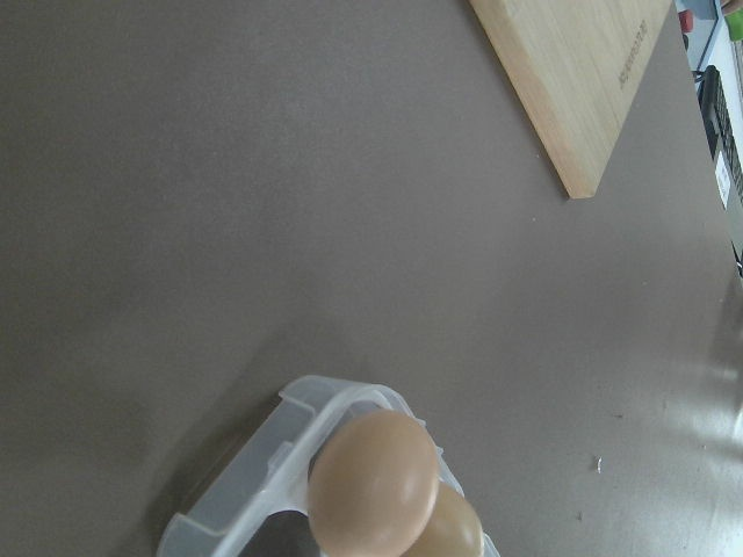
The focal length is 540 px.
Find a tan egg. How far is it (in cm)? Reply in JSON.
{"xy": [373, 490], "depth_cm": 16.2}
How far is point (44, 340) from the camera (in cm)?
15.5
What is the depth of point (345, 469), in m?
0.166
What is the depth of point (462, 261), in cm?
29.3
